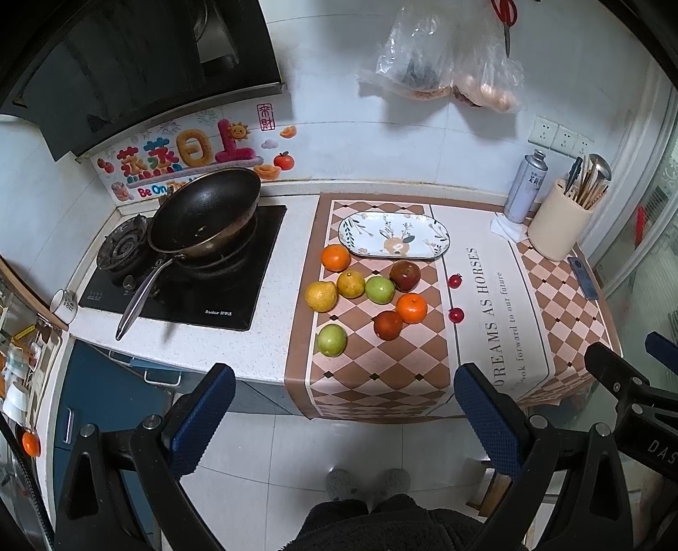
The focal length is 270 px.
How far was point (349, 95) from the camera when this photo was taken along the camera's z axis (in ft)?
1.828

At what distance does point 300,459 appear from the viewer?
38.60 inches

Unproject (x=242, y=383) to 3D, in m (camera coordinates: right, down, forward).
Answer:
(-0.222, 0.246, 0.550)

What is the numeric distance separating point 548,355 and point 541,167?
1.654ft

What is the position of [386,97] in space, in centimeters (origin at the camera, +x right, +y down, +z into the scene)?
(11.6, -44.5, 55.2)

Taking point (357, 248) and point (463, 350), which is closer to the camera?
point (463, 350)

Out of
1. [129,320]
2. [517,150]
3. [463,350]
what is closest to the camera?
[129,320]

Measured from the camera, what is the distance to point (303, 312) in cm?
54.8

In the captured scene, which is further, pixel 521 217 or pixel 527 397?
pixel 521 217

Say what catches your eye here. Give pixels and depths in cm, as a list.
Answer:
- black wok [204,213]: 66.8 cm
- checked mat [376,365]: 47.3 cm
- empty oval patterned plate [394,234]: 66.8 cm

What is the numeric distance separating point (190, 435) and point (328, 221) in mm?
685

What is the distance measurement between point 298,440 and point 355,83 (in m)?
1.330

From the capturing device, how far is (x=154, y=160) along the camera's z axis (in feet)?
2.269

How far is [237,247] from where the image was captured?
59.0 centimetres

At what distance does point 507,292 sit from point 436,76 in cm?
52.1

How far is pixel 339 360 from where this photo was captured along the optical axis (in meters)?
0.484

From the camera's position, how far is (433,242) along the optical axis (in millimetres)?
646

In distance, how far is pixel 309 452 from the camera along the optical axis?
1000 mm
